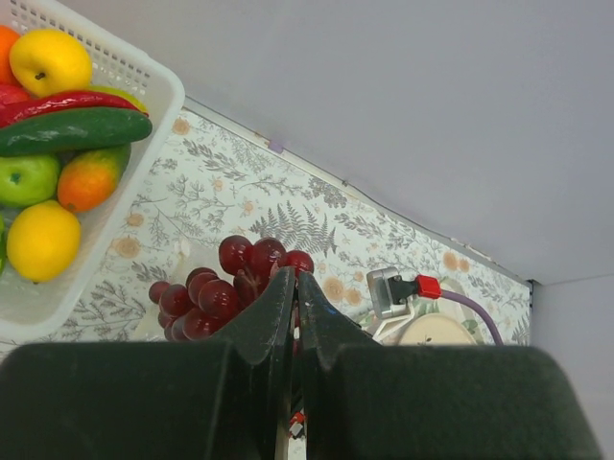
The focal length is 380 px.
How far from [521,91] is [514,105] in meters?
0.023

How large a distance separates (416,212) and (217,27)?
485mm

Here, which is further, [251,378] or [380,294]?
[380,294]

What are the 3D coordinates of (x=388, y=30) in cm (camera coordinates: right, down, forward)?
(10.2, -23.4, 42.8)

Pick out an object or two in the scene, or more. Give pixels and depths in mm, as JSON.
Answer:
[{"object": "dark red grapes", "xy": [216, 287], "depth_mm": 191}, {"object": "red pepper", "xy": [66, 100], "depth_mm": 414}, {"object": "orange-red fruit", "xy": [92, 177], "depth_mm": 421}, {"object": "white slotted basket", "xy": [129, 68], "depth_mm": 468}, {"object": "yellow fruit", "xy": [48, 59], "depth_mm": 409}, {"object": "green apple", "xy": [27, 177], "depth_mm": 395}]

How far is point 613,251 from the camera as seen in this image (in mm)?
701

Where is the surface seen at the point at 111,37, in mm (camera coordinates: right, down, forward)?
(-226, -236, 447)

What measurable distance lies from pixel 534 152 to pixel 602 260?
0.370 m

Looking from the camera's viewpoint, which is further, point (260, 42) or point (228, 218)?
point (228, 218)

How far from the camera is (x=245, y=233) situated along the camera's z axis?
0.577m

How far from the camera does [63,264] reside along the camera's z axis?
0.405 m

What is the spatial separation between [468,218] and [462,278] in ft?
0.424

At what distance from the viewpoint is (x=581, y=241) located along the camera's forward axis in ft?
2.289

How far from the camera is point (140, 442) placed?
0.095 feet

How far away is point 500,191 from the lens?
628mm

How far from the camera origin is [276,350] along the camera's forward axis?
0.073 metres

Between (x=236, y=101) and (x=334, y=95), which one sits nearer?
(x=334, y=95)

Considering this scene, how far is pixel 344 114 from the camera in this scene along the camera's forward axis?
56.5 cm
